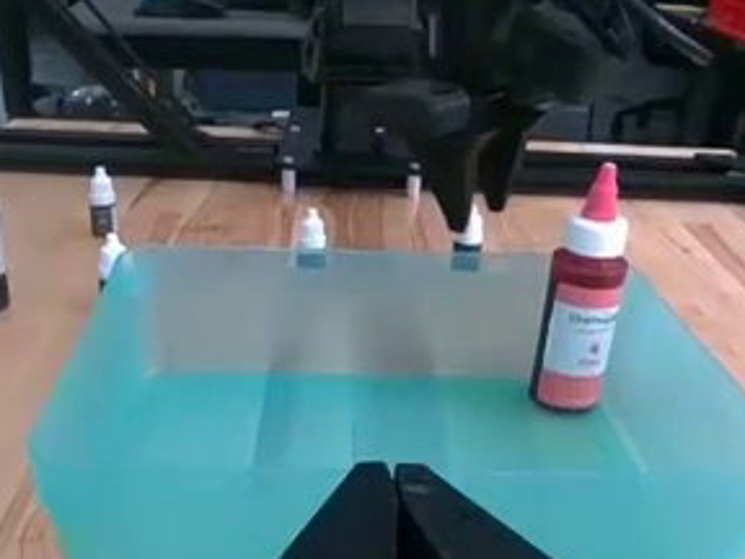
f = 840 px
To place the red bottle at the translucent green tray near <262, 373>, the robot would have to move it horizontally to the left in the image.
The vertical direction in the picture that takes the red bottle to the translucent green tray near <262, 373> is down.
